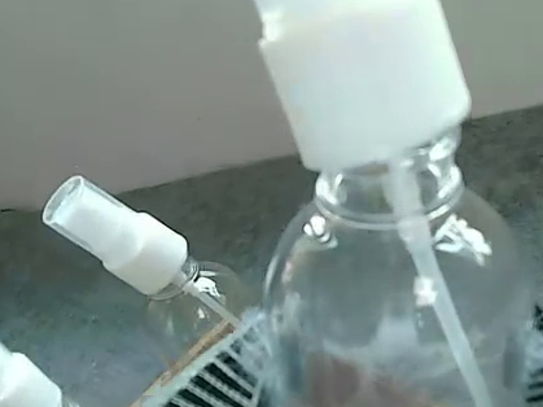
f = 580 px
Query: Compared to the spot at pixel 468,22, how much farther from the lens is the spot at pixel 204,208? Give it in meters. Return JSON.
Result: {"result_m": 0.079}
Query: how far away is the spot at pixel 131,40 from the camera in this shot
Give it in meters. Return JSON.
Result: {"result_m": 0.403}
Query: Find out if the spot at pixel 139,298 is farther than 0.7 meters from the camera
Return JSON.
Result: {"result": false}
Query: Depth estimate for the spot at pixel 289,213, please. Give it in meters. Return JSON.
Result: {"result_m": 0.385}
